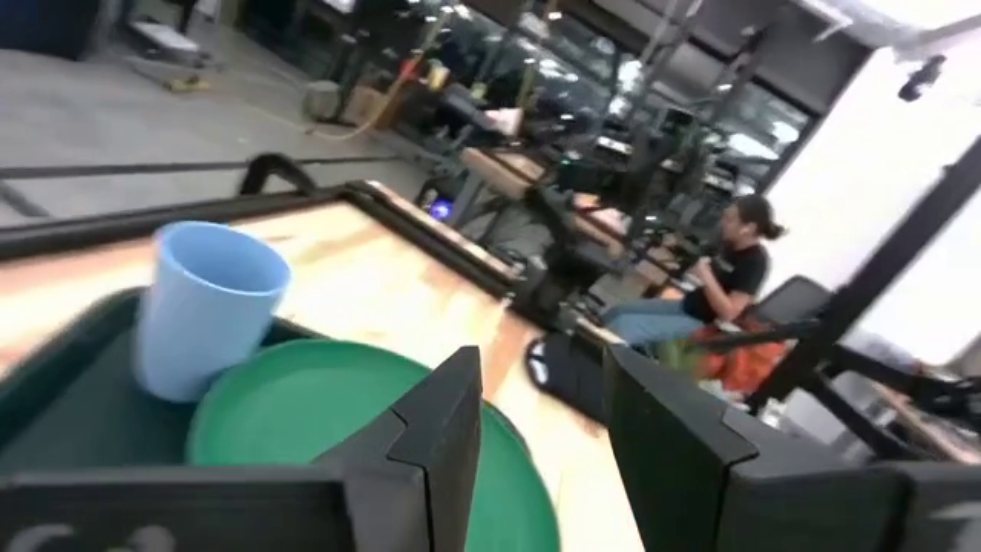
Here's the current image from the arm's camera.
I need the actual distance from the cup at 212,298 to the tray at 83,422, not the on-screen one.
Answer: 10.6 centimetres
